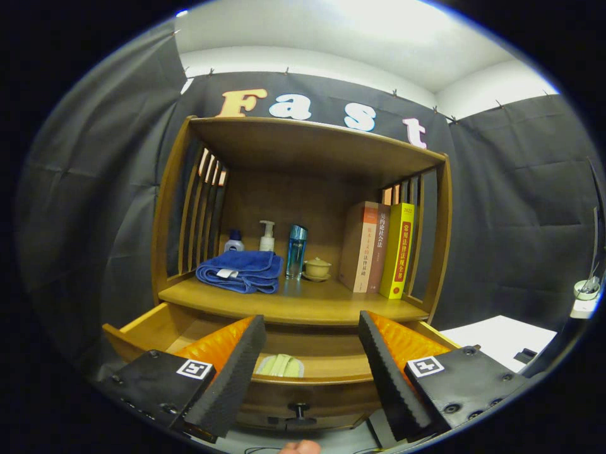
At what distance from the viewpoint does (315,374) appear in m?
0.278

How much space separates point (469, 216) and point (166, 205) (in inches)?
67.80

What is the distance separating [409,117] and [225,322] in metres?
1.851

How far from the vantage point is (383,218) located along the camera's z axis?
54.7cm

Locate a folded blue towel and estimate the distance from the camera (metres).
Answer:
[241,270], 0.456 metres

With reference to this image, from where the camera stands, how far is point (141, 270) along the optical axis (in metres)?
0.817

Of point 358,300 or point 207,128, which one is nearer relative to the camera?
point 207,128

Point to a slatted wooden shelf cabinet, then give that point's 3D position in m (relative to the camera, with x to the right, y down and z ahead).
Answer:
(303, 208), at (0.003, -0.075, 0.721)

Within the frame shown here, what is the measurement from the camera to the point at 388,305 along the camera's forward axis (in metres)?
0.425

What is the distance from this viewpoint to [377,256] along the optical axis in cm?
54.0

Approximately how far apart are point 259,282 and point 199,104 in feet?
4.475

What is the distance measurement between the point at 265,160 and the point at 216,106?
917 mm

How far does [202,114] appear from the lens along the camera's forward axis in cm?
100.3

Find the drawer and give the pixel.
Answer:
[152,328]

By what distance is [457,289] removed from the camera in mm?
1108

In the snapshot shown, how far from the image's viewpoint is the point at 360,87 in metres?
1.261

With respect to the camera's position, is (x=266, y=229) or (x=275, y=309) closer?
(x=275, y=309)

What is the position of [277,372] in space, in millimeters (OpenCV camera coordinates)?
(-44, 271, 253)

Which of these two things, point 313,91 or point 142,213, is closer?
point 142,213

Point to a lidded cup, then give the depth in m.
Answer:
(317,269), 0.618 m

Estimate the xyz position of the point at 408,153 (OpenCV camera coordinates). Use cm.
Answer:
(24.0, -19.7, 40.5)

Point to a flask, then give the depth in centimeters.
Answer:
(296, 251), 65.0 centimeters
